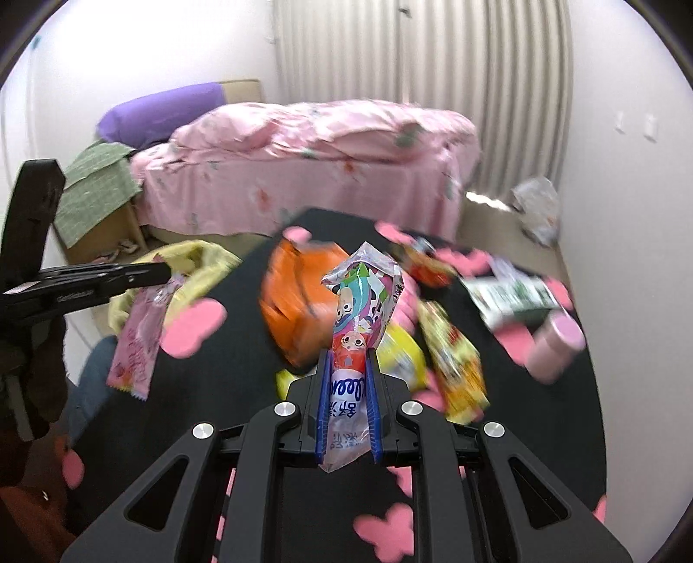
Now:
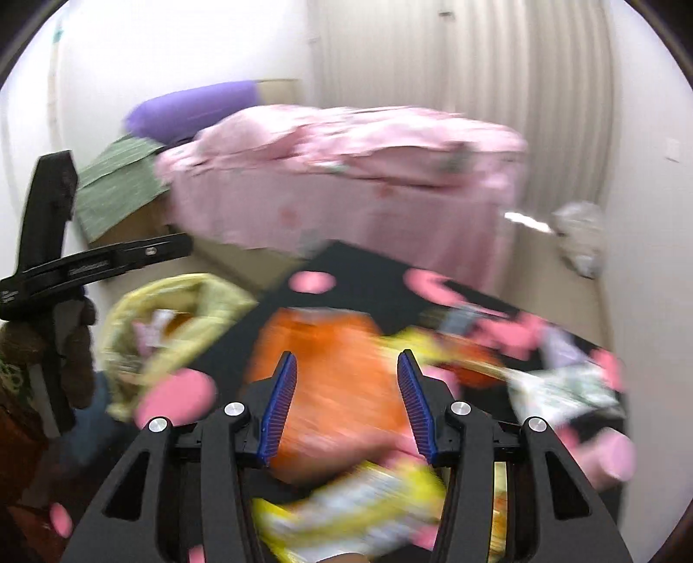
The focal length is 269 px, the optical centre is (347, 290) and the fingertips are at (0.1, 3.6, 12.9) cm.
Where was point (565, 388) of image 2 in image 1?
[513, 290]
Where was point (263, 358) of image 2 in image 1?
[271, 272]
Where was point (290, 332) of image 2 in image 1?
[289, 252]
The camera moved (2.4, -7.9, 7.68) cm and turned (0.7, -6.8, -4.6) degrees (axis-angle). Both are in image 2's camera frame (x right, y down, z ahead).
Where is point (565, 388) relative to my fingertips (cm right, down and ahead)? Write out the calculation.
Same point in image 1: (513, 290)
Lens distortion: too large to triangulate
Estimated depth ~ 19.9 cm
Right of the camera ~ 23.0 cm
Down from the camera ~ 10.3 cm
From the fingertips = (right, down, depth) - fingertips = (23.0, 10.3, 19.9) - (0.1, 3.6, 12.9) = (22.9, 6.7, 7.0) cm
Would closing now pinch that exact spot? no
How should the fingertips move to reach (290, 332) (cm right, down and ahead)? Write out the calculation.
Same point in image 1: (289, 252)
Lens distortion: small
Without the rotation = (289, 252) rotated by (-0.7, 6.8, 4.6) degrees = (325, 253)
Parallax in y = 253 - 332 = -79 px
Pixels from centre = 253 - 290 = -37 px
Depth = (focal length * move down - pixels from centre * move ahead) / parallax = (269 * (-7.9) - (-37) * 7.68) / (-79) = (-2125.1 - (-284.16)) / (-79) = -1840.94 / (-79) = 23.3 cm
Right of the camera = (x - centre x) * depth / focal length = (290 - 347) * 23.3 / 269 = -4.9 cm
Down from the camera = (y - centre y) * depth / focal length = (332 - 290) * 23.3 / 269 = 3.6 cm
From the fingertips = (right, down, depth) - fingertips = (-4.9, 3.6, 23.3) - (0.1, 3.6, 12.9) = (-5.0, 0.0, 10.4) cm
Would closing now pinch that exact spot? no
